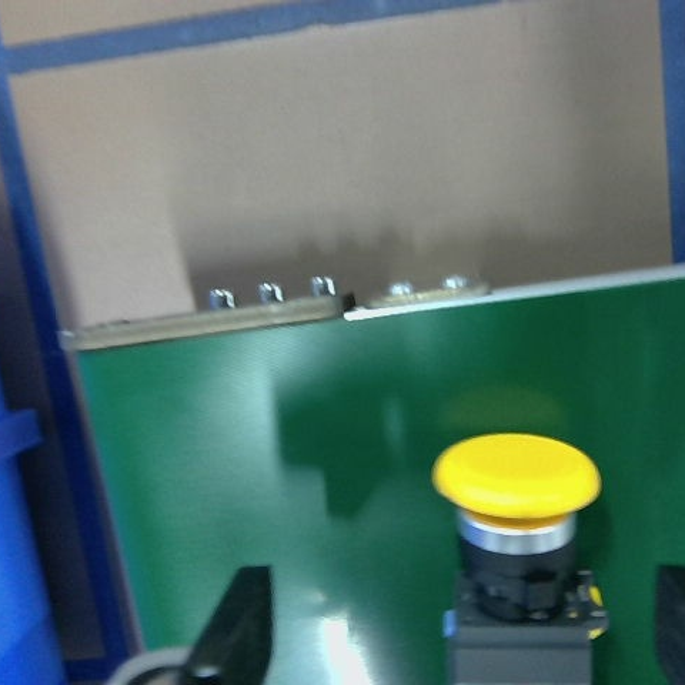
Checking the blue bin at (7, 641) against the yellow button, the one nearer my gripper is the yellow button.
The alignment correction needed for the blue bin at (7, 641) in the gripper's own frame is 6.5 inches left and 2.4 inches down.
